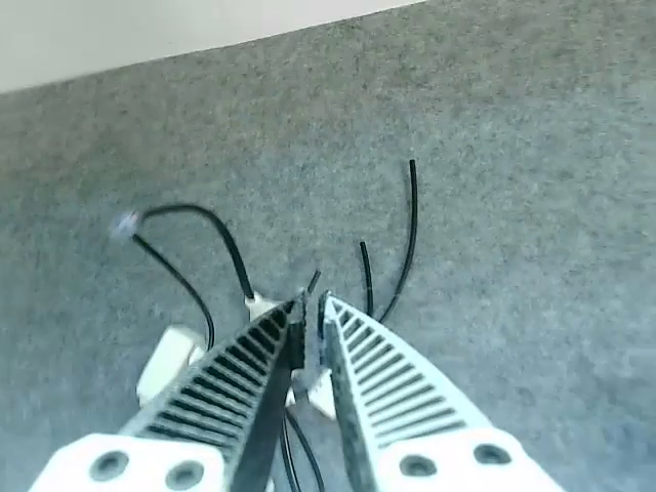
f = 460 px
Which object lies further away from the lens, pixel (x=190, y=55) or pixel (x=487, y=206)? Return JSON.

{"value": "pixel (x=190, y=55)"}

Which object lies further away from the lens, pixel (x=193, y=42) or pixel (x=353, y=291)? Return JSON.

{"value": "pixel (x=193, y=42)"}

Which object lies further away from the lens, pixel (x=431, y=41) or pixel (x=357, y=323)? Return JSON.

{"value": "pixel (x=431, y=41)"}

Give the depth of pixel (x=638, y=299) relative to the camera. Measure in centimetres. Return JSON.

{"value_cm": 30}

